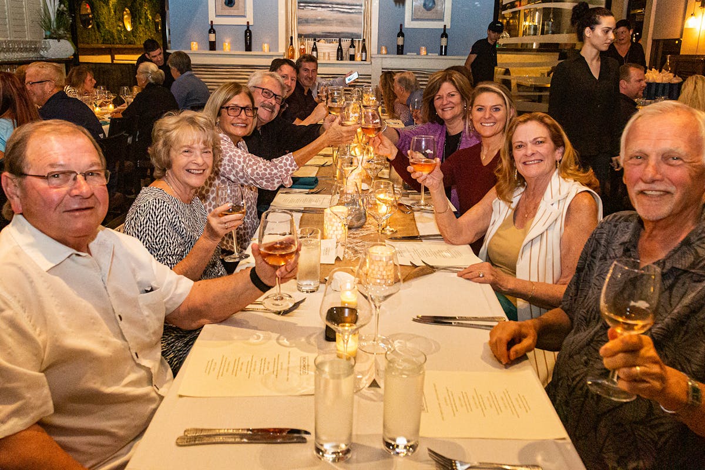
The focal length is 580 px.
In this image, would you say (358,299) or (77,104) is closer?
(358,299)

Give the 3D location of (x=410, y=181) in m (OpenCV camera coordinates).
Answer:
(0.34, -0.31, 3.38)

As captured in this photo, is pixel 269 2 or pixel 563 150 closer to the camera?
pixel 563 150

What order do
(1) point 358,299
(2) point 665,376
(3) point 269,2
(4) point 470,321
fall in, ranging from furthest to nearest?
(3) point 269,2, (4) point 470,321, (1) point 358,299, (2) point 665,376

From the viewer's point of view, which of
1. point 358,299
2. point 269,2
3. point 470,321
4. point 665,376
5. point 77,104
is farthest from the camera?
point 269,2

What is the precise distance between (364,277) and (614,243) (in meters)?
0.72

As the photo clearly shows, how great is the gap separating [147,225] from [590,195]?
1.56 m

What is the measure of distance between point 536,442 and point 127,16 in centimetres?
1088

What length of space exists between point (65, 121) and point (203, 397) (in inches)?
29.7

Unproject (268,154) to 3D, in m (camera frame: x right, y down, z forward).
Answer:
(-0.58, -0.55, 3.96)

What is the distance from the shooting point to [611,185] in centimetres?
441

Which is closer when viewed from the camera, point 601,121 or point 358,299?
point 358,299

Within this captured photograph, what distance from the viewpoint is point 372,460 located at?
0.98 meters

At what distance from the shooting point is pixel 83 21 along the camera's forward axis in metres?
8.90

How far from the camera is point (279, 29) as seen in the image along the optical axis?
368 inches

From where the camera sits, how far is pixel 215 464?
3.17ft

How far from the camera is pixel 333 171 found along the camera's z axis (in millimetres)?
3824

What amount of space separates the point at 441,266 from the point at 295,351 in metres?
0.76

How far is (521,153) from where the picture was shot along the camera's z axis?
2.23 metres

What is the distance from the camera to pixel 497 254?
233 cm

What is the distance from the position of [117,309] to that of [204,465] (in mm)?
551

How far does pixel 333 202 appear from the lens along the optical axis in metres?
2.30

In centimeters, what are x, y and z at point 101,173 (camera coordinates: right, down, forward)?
(-60, -15, 139)
